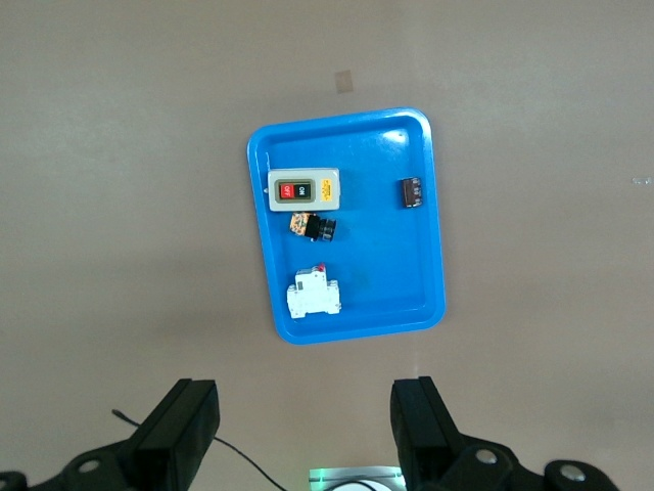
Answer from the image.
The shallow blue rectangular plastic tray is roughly 26.4 centimetres across.
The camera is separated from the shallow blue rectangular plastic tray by 62.2 centimetres.
